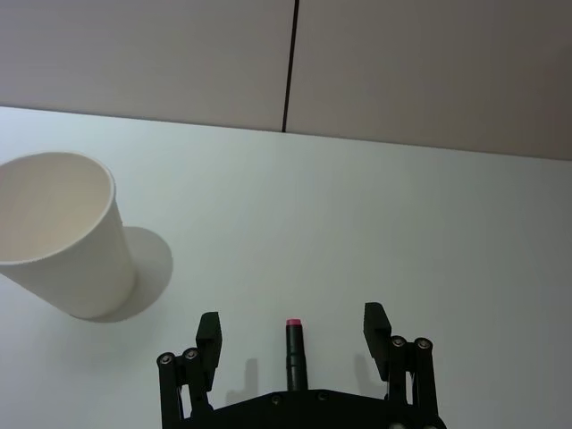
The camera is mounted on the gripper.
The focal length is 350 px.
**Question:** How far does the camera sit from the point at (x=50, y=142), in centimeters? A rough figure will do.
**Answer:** 40

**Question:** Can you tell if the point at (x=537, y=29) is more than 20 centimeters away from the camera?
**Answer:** yes

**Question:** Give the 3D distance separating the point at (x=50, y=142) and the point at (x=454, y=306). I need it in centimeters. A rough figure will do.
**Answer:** 46

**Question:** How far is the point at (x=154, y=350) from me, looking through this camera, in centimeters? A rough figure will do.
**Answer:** 28

